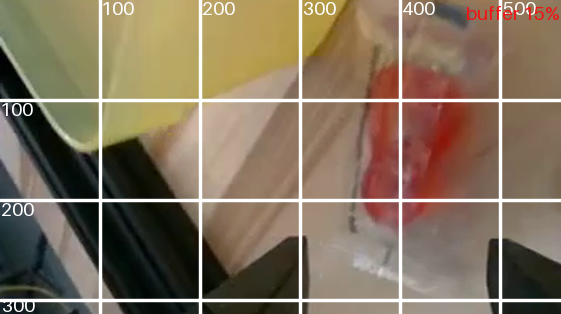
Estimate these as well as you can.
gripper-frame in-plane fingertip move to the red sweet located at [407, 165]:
right by 0.4 cm, up by 1.1 cm
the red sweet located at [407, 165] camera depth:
13.1 cm
